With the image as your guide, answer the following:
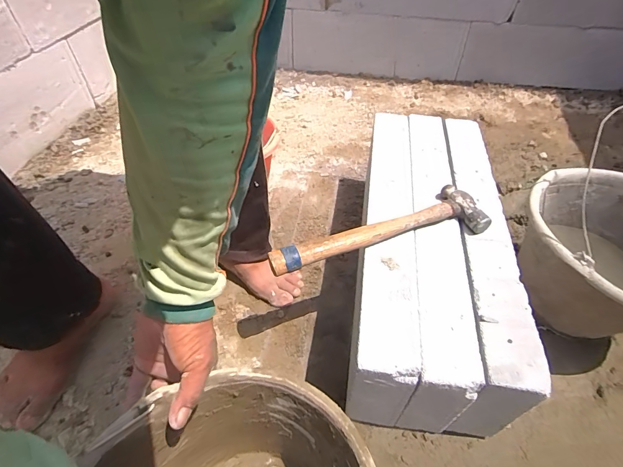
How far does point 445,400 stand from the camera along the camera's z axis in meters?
0.425

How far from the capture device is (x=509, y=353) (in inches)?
16.24

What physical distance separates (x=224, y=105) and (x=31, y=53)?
35.99 inches

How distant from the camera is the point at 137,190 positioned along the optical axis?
30.6 centimetres

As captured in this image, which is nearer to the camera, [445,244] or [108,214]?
[445,244]

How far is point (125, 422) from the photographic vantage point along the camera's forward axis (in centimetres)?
35.1

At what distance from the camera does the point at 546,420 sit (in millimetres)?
551

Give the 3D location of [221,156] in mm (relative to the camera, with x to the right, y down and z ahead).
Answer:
(-71, -61, 284)

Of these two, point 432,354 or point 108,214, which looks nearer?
point 432,354

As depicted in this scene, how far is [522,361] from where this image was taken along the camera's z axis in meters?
0.404

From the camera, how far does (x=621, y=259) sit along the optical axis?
63.7cm

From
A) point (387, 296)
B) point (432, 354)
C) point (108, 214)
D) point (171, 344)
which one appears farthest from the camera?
point (108, 214)

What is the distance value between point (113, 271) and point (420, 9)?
1.149m

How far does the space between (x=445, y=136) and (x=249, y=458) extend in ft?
2.212

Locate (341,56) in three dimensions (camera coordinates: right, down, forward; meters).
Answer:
(0.106, -0.611, 1.213)

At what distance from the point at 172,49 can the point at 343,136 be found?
869mm

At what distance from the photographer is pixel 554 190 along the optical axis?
635 mm

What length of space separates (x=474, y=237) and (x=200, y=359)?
419 mm

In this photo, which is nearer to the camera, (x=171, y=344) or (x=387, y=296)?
(x=171, y=344)

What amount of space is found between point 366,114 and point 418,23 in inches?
13.45

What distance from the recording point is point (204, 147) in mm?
276

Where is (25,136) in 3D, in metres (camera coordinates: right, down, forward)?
(-0.679, -0.232, 0.879)

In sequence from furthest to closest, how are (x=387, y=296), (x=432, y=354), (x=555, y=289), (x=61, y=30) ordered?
(x=61, y=30)
(x=555, y=289)
(x=387, y=296)
(x=432, y=354)
